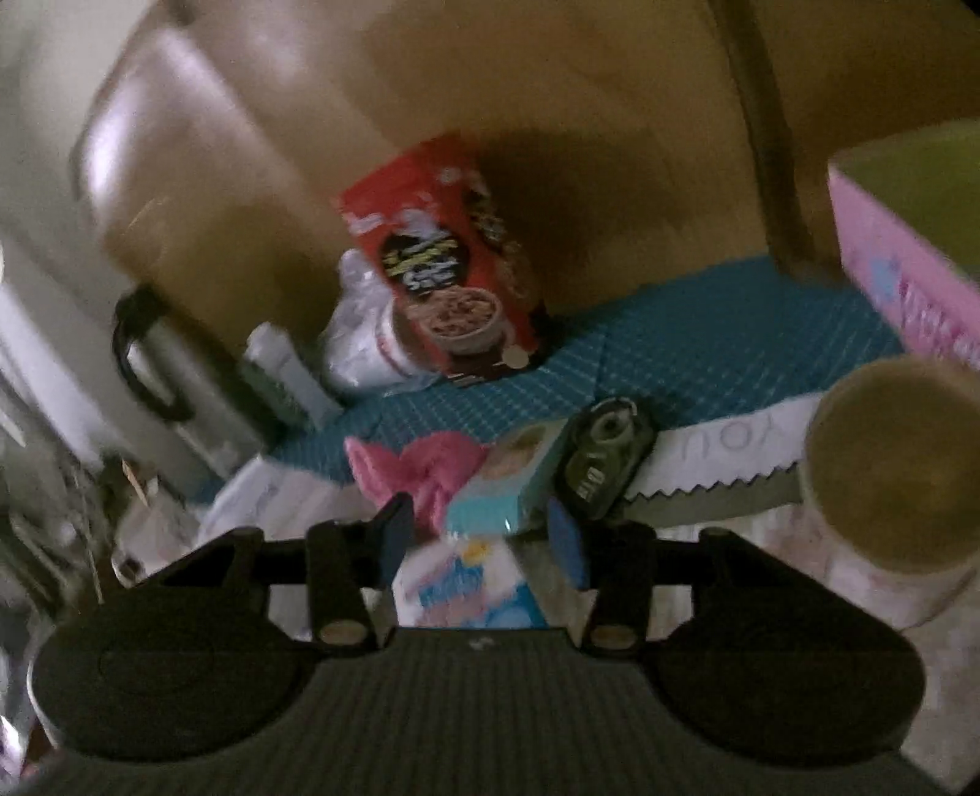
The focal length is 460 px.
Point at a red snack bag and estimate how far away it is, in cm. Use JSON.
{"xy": [423, 219], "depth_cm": 31.1}
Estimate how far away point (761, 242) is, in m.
0.303
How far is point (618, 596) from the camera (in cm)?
6.6
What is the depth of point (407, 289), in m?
0.351
